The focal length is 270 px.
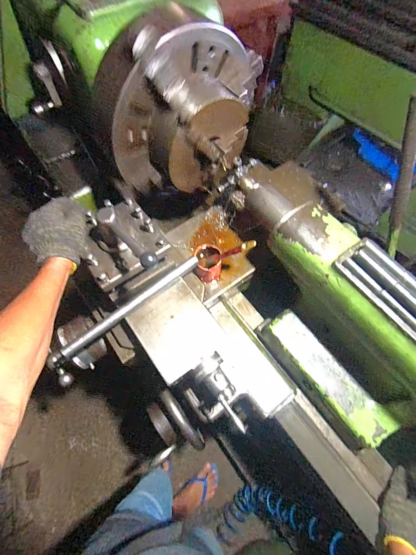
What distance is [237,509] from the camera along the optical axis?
1.066 meters

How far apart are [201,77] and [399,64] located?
3.551 ft

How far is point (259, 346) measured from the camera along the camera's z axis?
610 mm

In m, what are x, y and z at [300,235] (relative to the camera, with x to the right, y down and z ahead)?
(0.162, -0.074, 0.470)

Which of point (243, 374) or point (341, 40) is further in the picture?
point (341, 40)

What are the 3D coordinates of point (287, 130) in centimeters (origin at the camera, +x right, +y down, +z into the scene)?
(44.2, -81.2, 148.2)

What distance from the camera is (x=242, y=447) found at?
1.100 m

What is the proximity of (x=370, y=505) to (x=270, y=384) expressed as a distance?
280mm

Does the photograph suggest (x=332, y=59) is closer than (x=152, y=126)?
No

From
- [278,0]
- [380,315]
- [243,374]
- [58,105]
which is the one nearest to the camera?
[380,315]

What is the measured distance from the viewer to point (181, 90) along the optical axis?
0.514 metres

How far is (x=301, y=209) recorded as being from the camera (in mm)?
487

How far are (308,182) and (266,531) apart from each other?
1224 mm

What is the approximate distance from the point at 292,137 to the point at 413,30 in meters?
0.584

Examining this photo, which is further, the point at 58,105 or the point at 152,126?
the point at 58,105

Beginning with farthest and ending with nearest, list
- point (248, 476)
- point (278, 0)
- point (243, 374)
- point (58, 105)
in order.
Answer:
point (278, 0)
point (248, 476)
point (58, 105)
point (243, 374)

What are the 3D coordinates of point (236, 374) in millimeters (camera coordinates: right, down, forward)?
(62, 210, 580)

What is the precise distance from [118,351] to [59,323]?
149mm

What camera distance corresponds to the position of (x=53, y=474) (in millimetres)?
1137

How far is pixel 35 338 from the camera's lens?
11.78 inches

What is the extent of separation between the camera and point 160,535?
472mm

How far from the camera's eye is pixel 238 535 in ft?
3.378

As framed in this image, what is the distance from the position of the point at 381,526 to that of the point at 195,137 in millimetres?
827
